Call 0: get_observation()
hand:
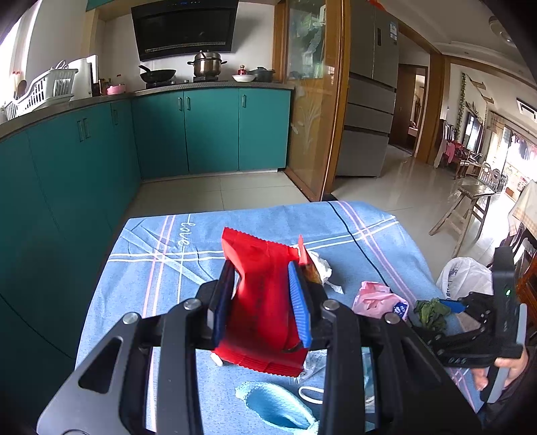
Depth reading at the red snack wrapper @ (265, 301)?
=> Roughly 0.10 metres.
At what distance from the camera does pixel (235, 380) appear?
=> Roughly 0.15 metres.
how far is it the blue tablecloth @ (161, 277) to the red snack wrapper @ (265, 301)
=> Roughly 0.22 metres.
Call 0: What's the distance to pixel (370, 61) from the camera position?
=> Roughly 1.23 metres.
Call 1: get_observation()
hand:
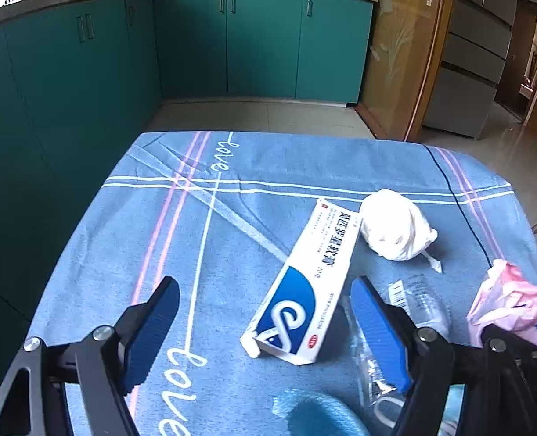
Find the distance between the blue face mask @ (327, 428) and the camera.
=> Roughly 0.12 metres.
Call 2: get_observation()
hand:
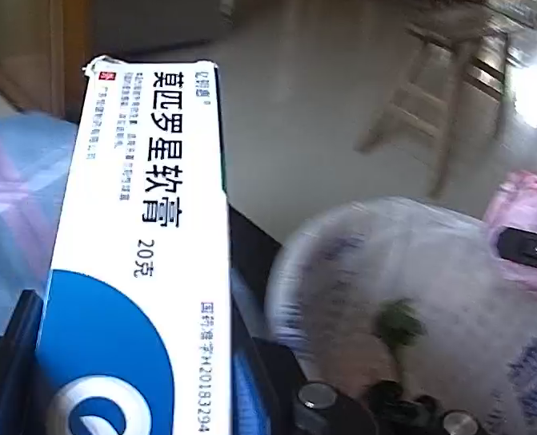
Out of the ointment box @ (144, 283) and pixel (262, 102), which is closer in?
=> The ointment box @ (144, 283).
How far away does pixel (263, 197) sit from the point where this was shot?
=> Roughly 1.26 metres.
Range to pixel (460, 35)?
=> Roughly 1.21 metres.
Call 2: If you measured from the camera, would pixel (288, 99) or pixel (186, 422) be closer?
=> Pixel (186, 422).
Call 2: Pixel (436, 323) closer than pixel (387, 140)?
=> Yes.
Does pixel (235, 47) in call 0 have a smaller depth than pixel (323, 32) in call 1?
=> No.
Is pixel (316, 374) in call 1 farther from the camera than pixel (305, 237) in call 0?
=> No.
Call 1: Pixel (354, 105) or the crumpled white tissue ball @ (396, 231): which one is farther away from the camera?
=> Pixel (354, 105).
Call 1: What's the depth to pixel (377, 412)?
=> Roughly 0.13 metres.
